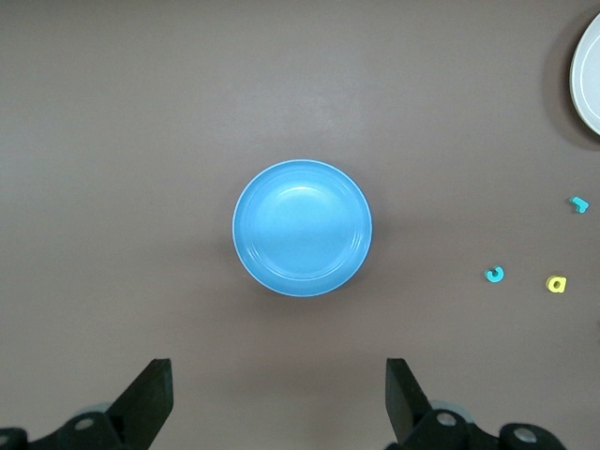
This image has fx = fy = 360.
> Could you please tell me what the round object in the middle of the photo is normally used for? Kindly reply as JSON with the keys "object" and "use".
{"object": "plate", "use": "serving or holding food"}
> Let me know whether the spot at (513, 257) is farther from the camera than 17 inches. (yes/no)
Yes.
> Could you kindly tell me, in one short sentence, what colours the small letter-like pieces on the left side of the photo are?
The small letter-like pieces are actually on the right side, and they are blue and yellow.
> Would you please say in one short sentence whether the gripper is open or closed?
The gripper is open.
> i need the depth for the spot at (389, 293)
21.7 inches.
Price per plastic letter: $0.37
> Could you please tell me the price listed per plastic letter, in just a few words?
$0.37 per letter
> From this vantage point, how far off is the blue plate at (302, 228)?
20.7 inches.
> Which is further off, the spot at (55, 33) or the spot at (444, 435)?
The spot at (55, 33).
